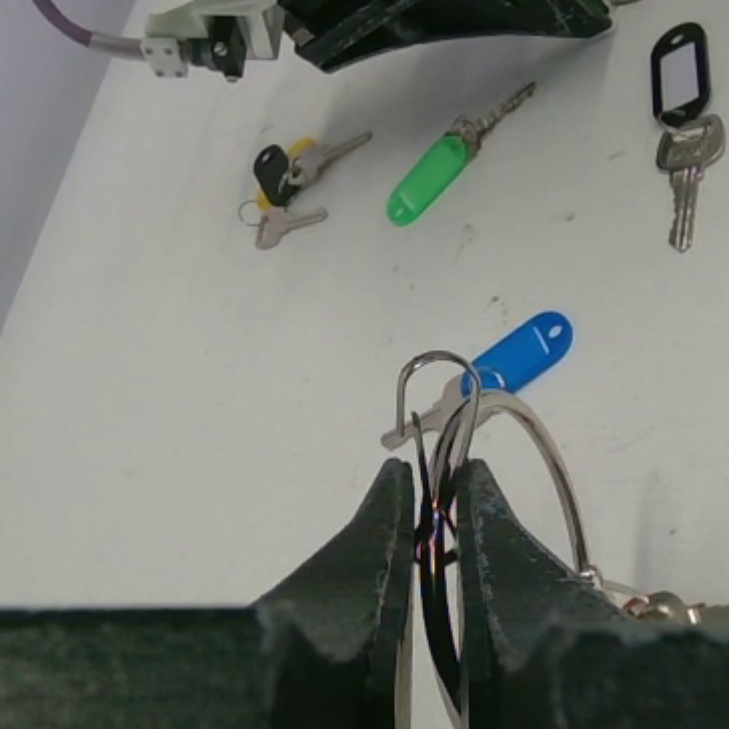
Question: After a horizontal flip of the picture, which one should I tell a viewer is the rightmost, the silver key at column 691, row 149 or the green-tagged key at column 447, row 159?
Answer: the green-tagged key

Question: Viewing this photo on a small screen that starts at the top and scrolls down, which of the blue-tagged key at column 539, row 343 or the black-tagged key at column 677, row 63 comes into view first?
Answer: the black-tagged key

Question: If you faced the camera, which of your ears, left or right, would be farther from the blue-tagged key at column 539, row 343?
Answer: right

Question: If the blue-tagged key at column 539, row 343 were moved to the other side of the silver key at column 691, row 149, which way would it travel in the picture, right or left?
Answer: right

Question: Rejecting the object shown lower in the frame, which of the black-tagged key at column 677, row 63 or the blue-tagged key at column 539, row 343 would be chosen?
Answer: the black-tagged key

